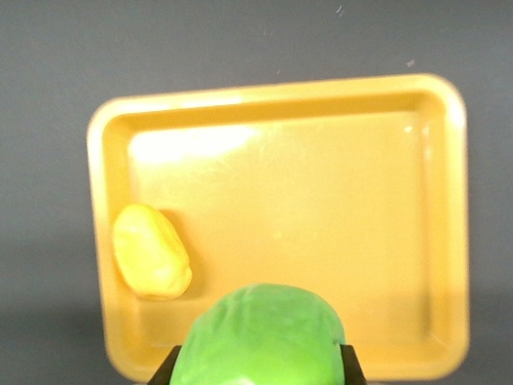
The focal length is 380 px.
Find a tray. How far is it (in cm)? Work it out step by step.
Location: (323, 187)
Opposite edges: (95, 236), (467, 225)
Size in the image = √((467 - 95)² + (236 - 225)²) = 372 px
Actual size ≈ 33.5 cm
Depth = focal length × actual size / size in the image = 380 × 33.5 / 372 = 34.2 cm
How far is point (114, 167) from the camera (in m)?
0.356
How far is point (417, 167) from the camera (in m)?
0.347
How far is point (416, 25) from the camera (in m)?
0.339
